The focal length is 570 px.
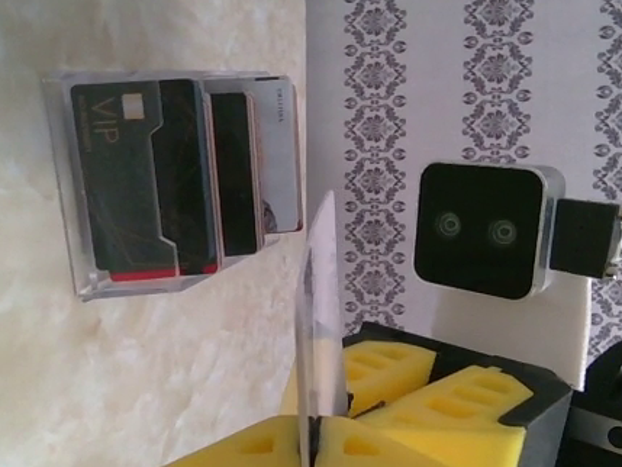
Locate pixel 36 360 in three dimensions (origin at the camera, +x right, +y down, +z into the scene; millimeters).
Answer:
(-119, 55, 245)

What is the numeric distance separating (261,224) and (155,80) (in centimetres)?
9.7

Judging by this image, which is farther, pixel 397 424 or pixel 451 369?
pixel 451 369

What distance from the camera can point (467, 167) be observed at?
7.28 inches

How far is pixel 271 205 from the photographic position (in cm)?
33.0

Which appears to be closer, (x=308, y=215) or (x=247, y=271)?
(x=247, y=271)

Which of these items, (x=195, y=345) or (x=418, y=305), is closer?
(x=195, y=345)

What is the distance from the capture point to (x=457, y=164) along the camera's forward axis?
0.187m

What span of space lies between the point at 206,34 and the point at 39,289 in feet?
0.751

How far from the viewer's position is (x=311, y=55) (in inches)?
26.34

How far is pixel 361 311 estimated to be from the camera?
0.677m

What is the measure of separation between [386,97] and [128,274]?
453 millimetres

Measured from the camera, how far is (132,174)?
0.854 ft

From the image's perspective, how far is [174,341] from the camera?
361 millimetres

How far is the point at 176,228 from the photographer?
0.270m

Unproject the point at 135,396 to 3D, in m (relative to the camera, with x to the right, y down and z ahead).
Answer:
(-0.099, 0.092, 0.319)

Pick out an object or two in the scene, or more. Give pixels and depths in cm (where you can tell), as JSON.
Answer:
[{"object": "card", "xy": [318, 308]}, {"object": "patterned back wall", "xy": [531, 18], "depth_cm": 60.4}, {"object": "clear rack", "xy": [65, 199]}]

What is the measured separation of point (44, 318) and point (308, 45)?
0.506 metres
